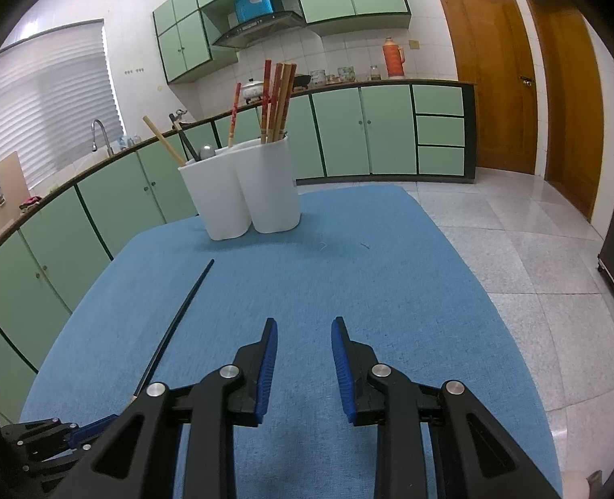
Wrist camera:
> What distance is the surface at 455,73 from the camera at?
1.50 meters.
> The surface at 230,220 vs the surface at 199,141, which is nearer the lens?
The surface at 230,220.
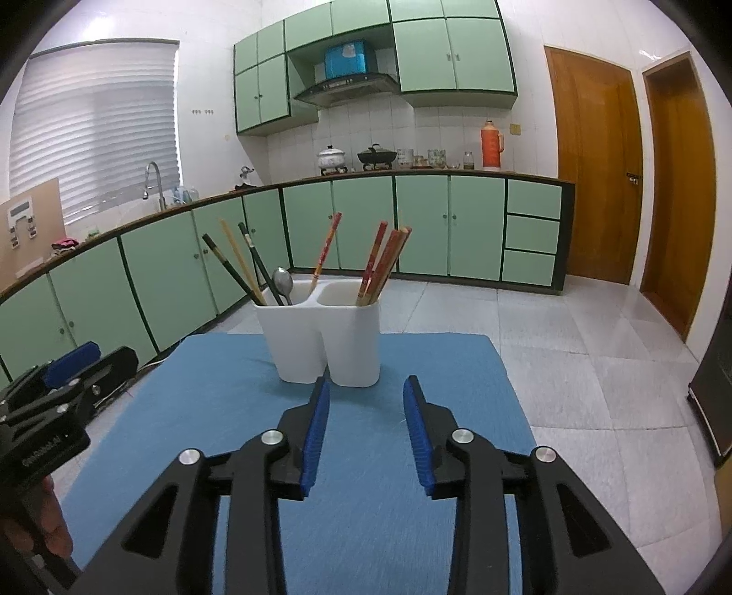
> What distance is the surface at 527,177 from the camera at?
1.39 meters.
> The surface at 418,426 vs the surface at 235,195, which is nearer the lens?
The surface at 418,426.
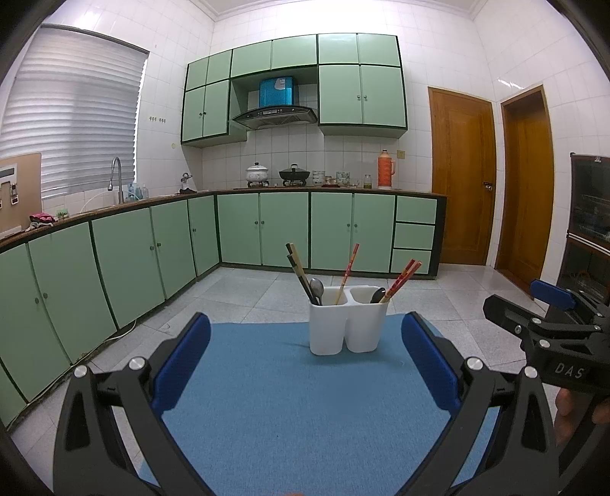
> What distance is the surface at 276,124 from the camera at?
2.36 meters.
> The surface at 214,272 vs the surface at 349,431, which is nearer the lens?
The surface at 349,431.
